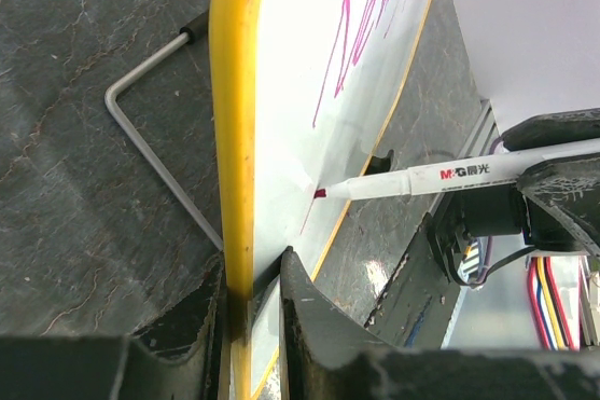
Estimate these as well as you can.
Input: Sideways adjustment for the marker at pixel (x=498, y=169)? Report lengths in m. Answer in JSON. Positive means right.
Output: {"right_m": 0.079}
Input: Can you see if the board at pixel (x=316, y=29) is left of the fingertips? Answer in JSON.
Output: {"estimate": false}
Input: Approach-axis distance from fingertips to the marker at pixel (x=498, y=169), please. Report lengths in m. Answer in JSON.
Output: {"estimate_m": 0.016}
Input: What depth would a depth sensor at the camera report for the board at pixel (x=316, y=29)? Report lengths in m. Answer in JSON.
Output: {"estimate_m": 0.087}
